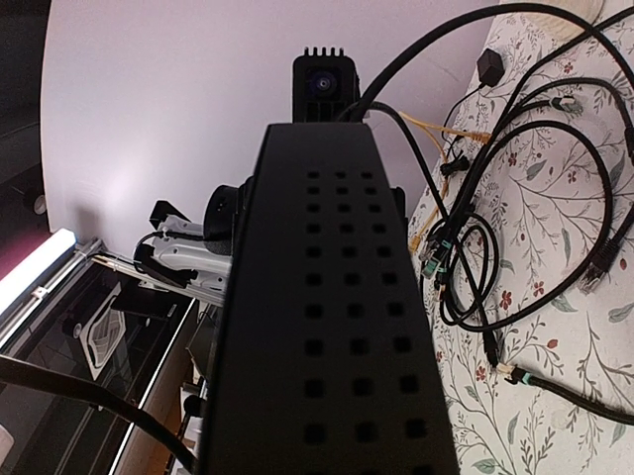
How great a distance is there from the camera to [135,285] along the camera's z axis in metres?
0.951

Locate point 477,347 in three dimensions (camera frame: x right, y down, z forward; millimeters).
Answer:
(166, 117, 313)

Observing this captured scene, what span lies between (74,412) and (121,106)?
4.488 meters

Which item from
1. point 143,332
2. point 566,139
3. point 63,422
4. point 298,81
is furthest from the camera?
point 143,332

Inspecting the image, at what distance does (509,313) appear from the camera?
11.03 inches

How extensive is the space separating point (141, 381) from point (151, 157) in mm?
5139

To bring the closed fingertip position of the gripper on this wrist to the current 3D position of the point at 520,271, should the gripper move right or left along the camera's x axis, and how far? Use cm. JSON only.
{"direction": "right", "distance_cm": 19.2}

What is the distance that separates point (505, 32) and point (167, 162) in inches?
27.49

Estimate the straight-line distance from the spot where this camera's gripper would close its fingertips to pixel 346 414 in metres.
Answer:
0.065

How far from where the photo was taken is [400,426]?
0.035 meters

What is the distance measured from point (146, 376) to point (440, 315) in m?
5.531

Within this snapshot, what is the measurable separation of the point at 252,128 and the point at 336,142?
0.603 metres

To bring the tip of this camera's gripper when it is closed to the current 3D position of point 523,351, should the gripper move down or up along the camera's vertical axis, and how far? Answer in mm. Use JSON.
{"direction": "down", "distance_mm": 48}

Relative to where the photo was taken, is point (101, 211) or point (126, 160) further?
point (101, 211)

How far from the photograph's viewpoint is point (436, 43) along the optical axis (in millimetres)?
517

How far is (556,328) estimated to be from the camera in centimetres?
21.5

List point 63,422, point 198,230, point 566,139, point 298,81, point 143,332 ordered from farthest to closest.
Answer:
point 143,332, point 63,422, point 198,230, point 566,139, point 298,81

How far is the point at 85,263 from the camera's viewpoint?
0.751 metres

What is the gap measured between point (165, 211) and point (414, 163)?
0.458m

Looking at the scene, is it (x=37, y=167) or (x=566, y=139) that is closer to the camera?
(x=566, y=139)

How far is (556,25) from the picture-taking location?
9.30 inches

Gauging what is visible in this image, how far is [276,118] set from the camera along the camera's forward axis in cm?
61.8

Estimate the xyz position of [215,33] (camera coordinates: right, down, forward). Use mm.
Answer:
(-193, -380, 534)

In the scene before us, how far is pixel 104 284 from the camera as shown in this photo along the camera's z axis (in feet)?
11.657

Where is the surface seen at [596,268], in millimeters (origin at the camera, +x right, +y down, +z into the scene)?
(204, 24, 189)

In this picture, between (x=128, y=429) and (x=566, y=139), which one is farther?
(x=128, y=429)

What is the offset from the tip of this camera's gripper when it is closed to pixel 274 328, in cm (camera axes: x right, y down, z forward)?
(-0.7, -4.0, -4.9)
